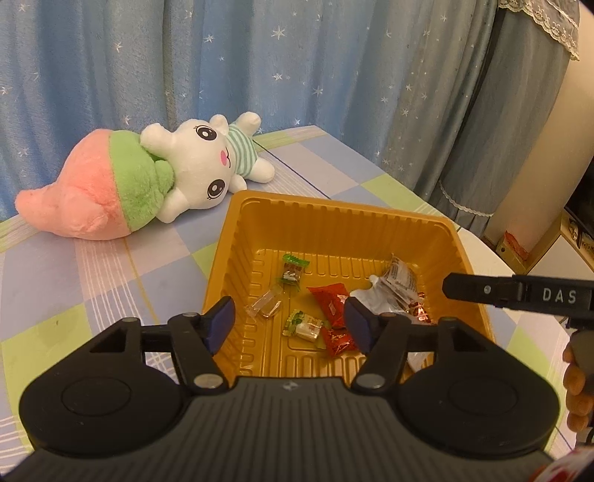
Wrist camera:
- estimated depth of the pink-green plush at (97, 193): 24.1 centimetres.
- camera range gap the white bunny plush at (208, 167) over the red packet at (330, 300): 6.3 centimetres.
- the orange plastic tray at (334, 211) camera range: 30.8 centimetres.
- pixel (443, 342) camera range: 7.4 centimetres.
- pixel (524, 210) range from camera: 116.7 centimetres.
